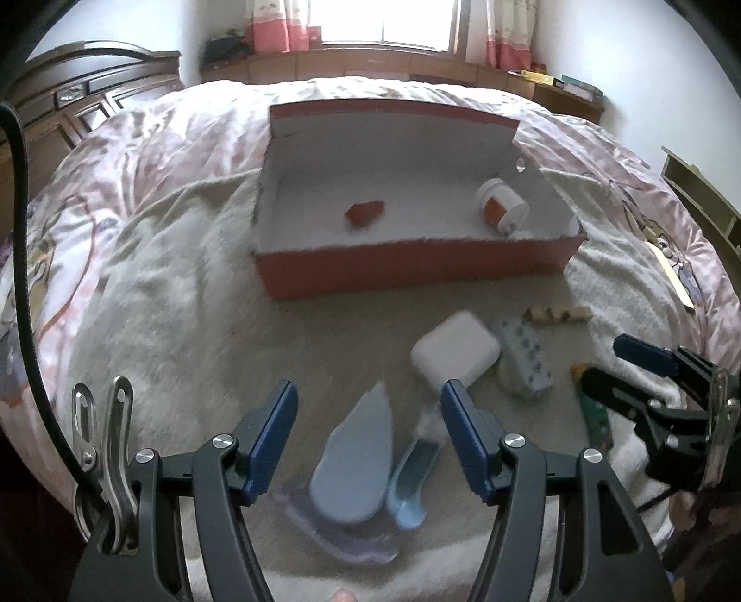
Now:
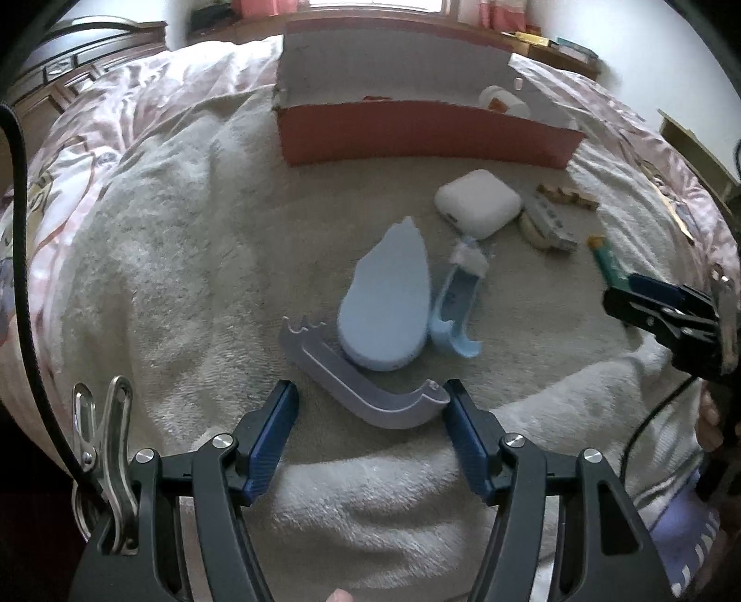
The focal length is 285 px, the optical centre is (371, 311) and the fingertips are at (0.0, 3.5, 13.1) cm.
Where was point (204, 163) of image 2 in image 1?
[193, 277]
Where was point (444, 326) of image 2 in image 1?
[397, 505]
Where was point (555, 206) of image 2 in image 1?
[541, 334]
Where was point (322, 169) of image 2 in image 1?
[305, 305]
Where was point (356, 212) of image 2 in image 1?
[335, 364]
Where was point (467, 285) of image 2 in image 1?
[428, 450]
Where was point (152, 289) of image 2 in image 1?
[156, 426]
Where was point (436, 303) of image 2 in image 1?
[394, 476]
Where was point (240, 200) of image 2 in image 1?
[226, 347]
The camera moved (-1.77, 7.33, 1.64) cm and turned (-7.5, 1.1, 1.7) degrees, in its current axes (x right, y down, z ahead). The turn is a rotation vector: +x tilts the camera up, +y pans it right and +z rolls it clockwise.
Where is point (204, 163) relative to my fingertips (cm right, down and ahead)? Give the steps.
Match in image 1: (193, 277)
Lens distortion: too large to triangulate
Estimated depth ≈ 18.1 cm
Right of the camera ≈ -13.6 cm
Down from the camera ≈ -12.1 cm
Offset = (right, down, depth) − fingertips = (-13.6, -12.1, 18.1) − (0.0, 3.5, 13.1) = (-13.6, -15.6, 5.0) cm
Between the fingers? no
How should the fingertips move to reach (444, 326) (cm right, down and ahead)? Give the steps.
Match in image 1: (397, 505)
Lens distortion: too large to triangulate
Estimated depth ≈ 11.5 cm
Right of the camera = (x − centre x) × depth / focal length = (444 − 371) × 11.5 / 285 = 2.9 cm
Down from the camera = (y − centre y) × depth / focal length = (326 − 311) × 11.5 / 285 = 0.6 cm
Offset = (right, down, depth) − fingertips = (2.9, 0.6, 11.5) − (0.0, 3.5, 13.1) = (2.9, -2.9, -1.6) cm
Between the fingers? no
